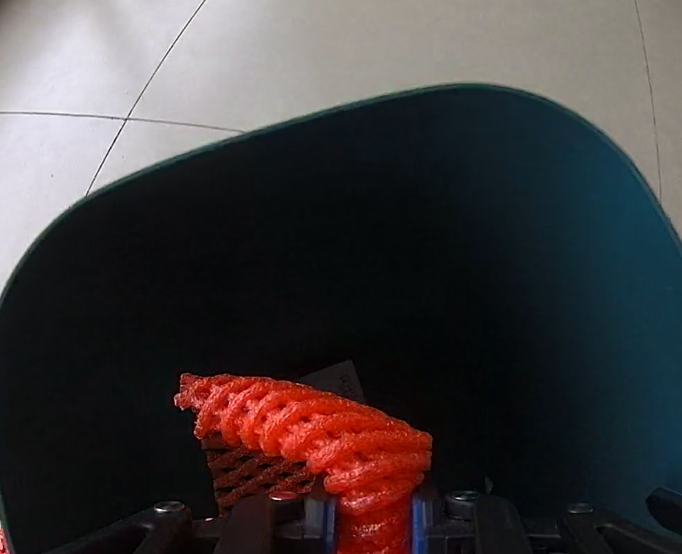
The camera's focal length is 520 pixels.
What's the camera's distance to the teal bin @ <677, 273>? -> 15 cm.
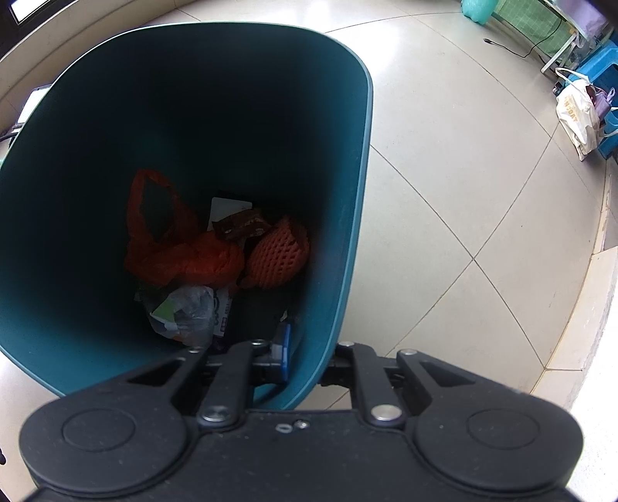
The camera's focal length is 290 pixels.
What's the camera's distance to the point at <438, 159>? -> 48 cm.
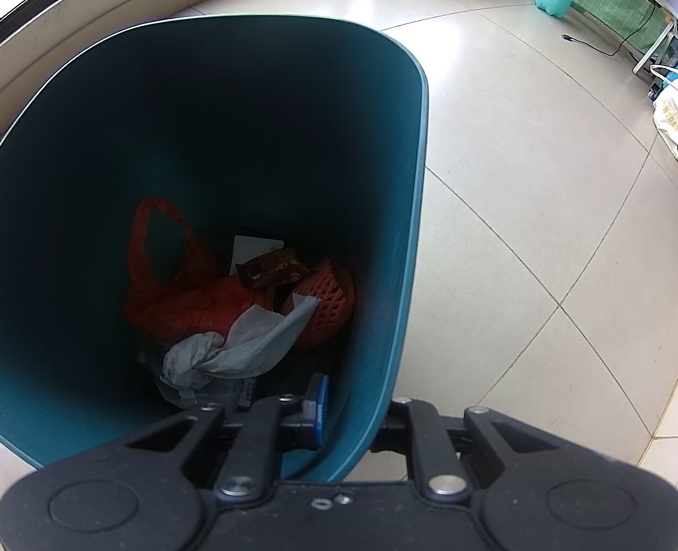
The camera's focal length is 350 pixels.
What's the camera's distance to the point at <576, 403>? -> 37 cm.
